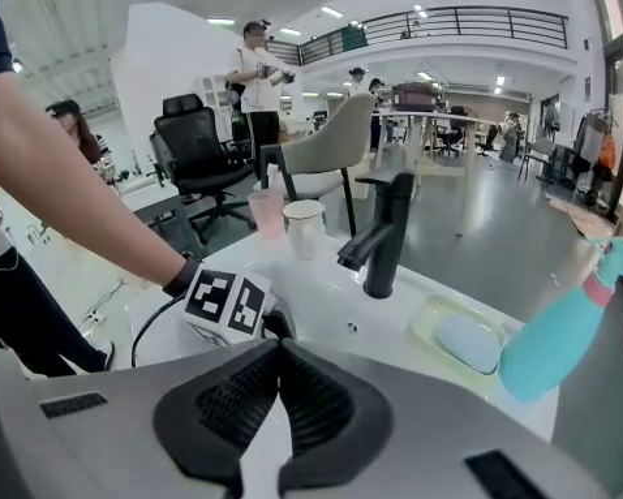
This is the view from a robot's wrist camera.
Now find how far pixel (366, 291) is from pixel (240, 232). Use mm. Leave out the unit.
1410

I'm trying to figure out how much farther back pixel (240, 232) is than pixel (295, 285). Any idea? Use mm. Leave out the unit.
1195

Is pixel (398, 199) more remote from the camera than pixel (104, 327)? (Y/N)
N

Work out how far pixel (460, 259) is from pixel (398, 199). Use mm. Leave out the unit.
1252

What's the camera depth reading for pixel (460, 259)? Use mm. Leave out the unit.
1128

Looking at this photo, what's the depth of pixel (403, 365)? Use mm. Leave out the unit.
219

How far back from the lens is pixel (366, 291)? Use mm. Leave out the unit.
304

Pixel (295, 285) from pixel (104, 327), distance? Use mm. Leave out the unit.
1830

